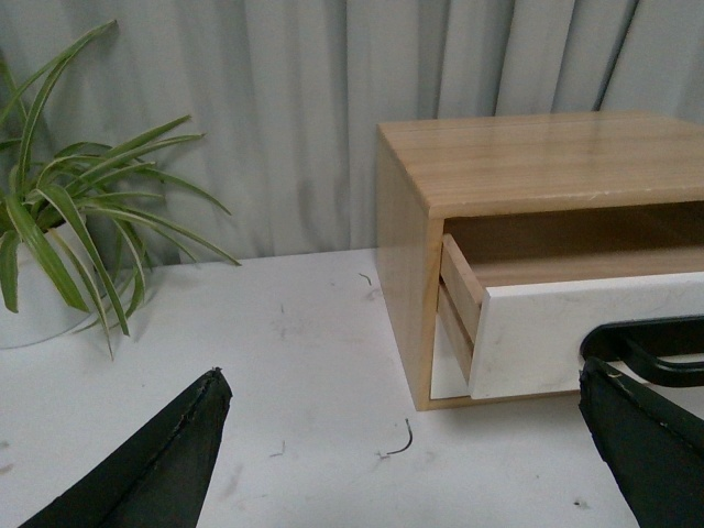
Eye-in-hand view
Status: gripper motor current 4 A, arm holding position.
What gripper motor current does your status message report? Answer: It reports 4 A.
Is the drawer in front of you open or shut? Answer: The drawer is pulled open.
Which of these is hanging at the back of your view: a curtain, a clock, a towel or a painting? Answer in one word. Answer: Curtain
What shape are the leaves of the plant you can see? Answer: The leaves are long, narrow and arching, tapering to points.
How far is the point at (x=32, y=506) from the drawer @ (x=539, y=336)? Report lengths in millimetres. Answer: approximately 395 mm
